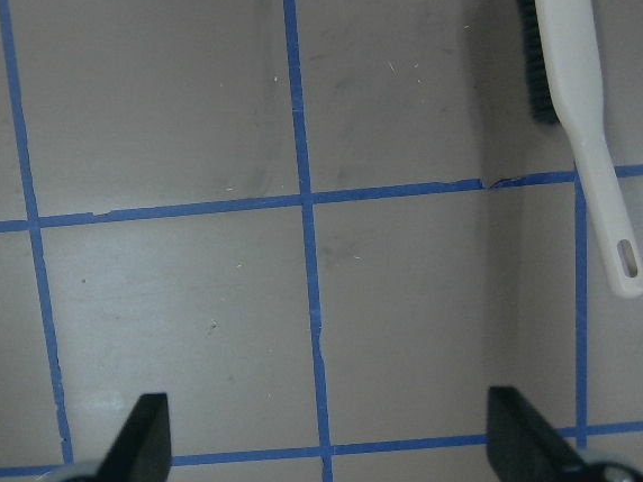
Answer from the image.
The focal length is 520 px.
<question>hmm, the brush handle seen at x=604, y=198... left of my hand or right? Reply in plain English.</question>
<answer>To bring the tool in line with the brush handle seen at x=604, y=198, nudge it right.</answer>
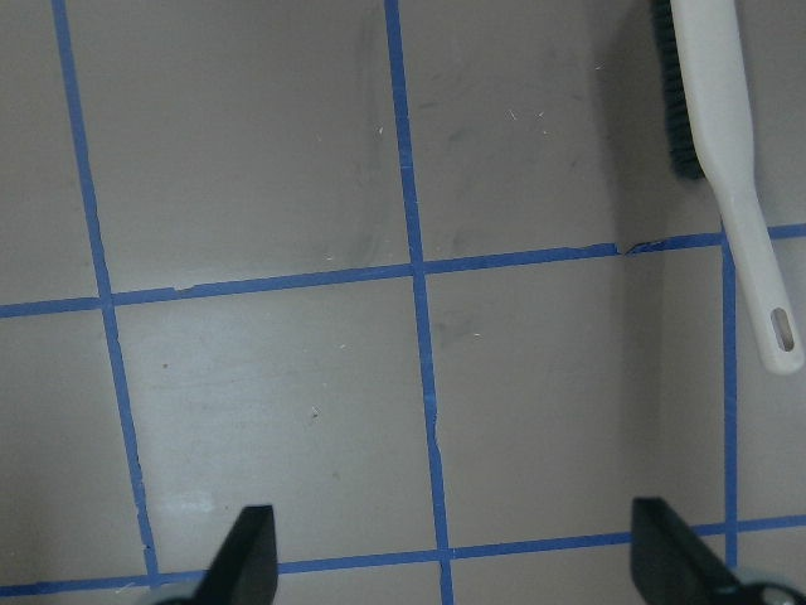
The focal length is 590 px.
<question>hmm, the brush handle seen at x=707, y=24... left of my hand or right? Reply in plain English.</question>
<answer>To bring the tool in line with the brush handle seen at x=707, y=24, nudge it right.</answer>
